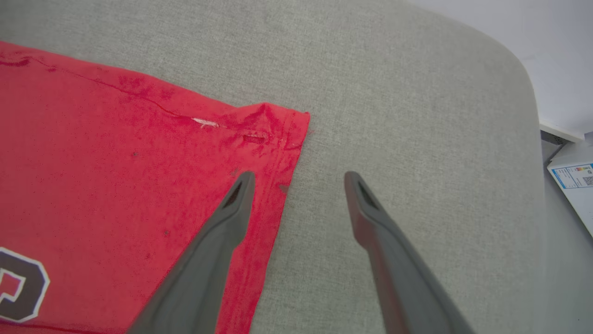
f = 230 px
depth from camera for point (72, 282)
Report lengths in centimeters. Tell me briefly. Depth: 14.5 centimeters.
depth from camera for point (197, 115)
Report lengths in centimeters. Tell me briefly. Depth: 17.6 centimeters.
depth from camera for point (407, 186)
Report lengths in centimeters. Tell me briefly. Depth: 19.8 centimeters.
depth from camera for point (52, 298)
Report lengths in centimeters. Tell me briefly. Depth: 14.1 centimeters.
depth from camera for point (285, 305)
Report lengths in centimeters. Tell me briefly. Depth: 16.3 centimeters.
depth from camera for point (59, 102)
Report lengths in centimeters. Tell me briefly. Depth: 16.8 centimeters.
